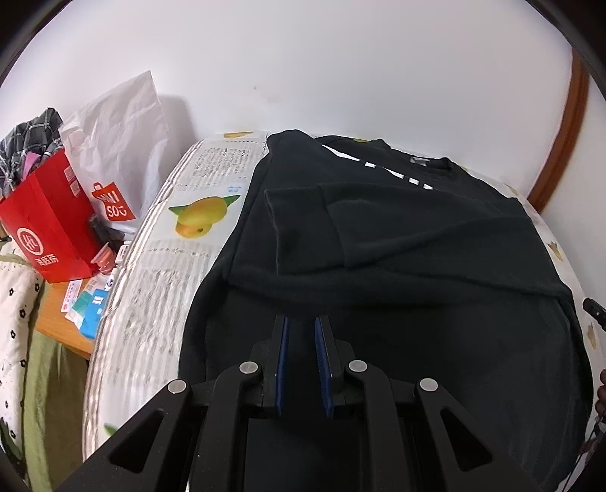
Seen from the camera, the point at <243, 100> lies at a depth of 14 in.
The point at <396, 220> appears at a camera distance of 10 in.
The distance from the camera to the point at <464, 248> is 9 in.
A string stretched from the point at <243, 100> to the point at <436, 337> would measure 19 in.
Weighing the point at <327, 229> against the point at <436, 337> for camera distance, the nearer is the point at <436, 337>.
The segment joining the point at <464, 248> and the point at <492, 219> has a length of 5 in.
The depth of the point at <492, 219> is 10 in.
The point at <203, 226> sits 9 in from the camera.
